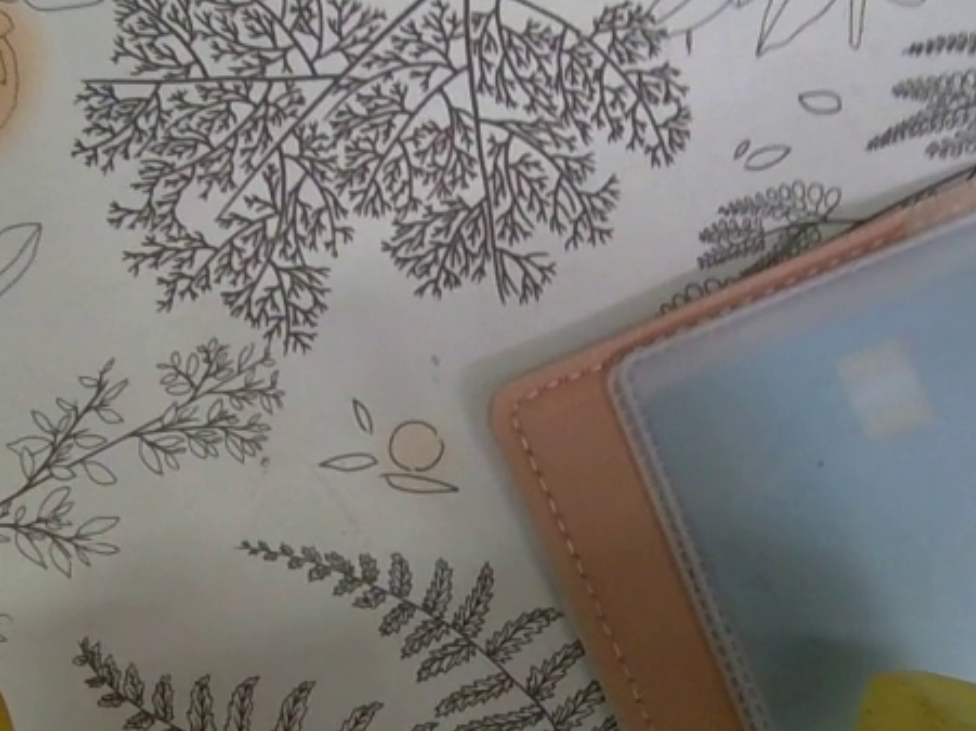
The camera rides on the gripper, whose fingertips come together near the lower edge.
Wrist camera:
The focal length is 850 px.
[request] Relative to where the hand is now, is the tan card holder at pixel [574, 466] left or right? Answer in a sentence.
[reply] The tan card holder lies to the gripper's right.
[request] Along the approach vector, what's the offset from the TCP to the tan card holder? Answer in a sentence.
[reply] The forward offset of the tan card holder from the gripper's fingertips along the approach axis is 3cm.
